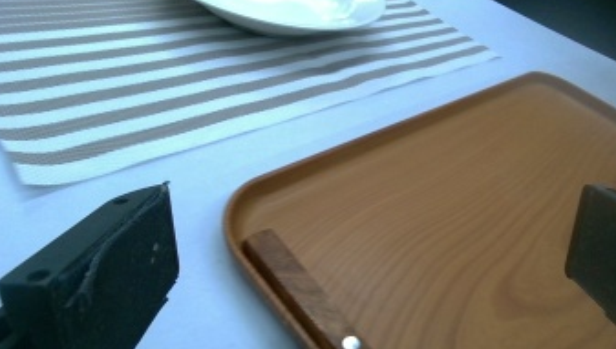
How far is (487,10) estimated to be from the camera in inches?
21.48

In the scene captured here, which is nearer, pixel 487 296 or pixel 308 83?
pixel 487 296

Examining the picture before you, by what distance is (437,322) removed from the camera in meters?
0.169

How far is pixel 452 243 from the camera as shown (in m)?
0.205

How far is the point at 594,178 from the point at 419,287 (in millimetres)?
195

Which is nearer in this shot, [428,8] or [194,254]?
[194,254]

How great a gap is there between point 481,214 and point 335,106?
0.125 meters

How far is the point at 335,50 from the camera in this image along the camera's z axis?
1.159 ft

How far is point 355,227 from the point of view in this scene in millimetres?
200

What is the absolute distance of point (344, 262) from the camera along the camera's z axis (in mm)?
183

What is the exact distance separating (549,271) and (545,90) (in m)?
0.241

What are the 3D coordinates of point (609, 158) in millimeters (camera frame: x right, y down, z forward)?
(243, -13, 305)

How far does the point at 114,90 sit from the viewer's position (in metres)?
0.248

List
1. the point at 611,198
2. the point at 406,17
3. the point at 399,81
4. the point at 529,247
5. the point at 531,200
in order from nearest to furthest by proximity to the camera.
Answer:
the point at 611,198
the point at 529,247
the point at 531,200
the point at 399,81
the point at 406,17

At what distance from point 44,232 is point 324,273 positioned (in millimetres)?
119

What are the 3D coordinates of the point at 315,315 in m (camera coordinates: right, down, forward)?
(0.003, 0.054, 0.149)

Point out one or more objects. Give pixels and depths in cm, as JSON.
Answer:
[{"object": "wooden-handled knife", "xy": [326, 324], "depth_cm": 14.7}]

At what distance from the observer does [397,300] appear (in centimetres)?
17.3
